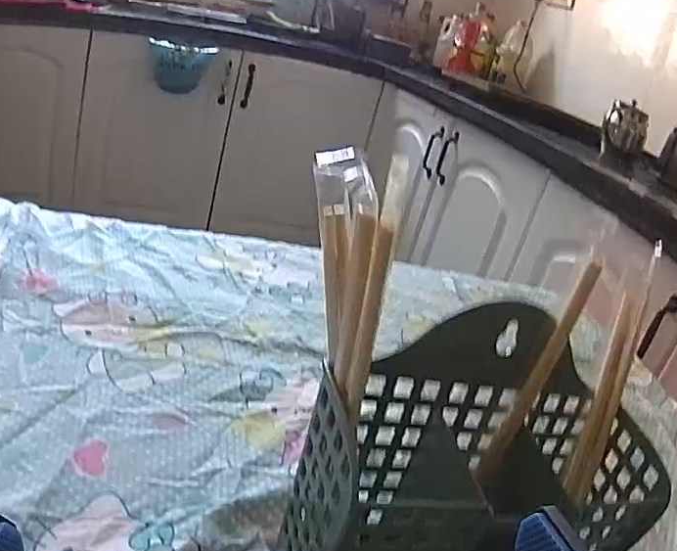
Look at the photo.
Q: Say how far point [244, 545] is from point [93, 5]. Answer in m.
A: 1.60m
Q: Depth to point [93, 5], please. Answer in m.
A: 1.46m
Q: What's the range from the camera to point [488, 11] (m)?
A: 2.14m
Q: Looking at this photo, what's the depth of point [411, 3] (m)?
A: 2.06m
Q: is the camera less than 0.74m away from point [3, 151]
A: no
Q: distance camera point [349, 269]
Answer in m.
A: 0.23m
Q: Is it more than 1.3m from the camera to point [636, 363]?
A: no
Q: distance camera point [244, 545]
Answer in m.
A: 0.30m
